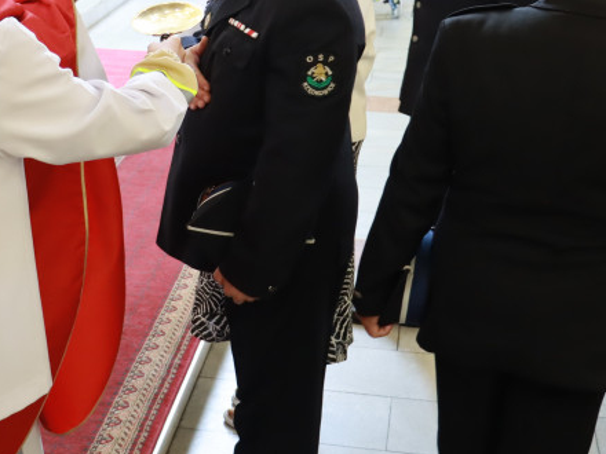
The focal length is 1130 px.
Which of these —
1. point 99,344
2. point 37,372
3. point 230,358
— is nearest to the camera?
point 37,372

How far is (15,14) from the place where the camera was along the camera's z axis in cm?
194

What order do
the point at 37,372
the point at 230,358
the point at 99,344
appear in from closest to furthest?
the point at 37,372 < the point at 99,344 < the point at 230,358

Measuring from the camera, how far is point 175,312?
3.73m

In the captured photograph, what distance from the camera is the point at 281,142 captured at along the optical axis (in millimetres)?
2097

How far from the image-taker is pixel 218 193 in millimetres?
2206

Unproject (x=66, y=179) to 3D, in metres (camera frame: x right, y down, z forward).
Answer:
(-0.44, -0.09, 2.09)

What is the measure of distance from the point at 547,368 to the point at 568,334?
70 millimetres

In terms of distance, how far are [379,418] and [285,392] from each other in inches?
33.9

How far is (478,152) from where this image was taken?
77.2 inches

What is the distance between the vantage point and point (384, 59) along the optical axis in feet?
23.2

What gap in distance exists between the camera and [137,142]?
1821mm

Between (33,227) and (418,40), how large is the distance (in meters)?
1.87

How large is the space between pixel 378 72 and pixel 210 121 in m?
4.74

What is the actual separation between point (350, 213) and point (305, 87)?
0.39 meters

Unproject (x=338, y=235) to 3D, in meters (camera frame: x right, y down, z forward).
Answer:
(0.07, 0.02, 2.36)

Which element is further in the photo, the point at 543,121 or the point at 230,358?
the point at 230,358

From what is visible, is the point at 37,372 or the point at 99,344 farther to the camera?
the point at 99,344

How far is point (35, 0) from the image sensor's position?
197cm

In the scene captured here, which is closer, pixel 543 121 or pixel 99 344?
pixel 543 121

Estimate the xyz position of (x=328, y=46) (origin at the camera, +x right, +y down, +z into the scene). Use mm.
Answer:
(46, -334, 2086)

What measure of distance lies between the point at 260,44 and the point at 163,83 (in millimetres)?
257

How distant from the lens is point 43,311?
81.8 inches
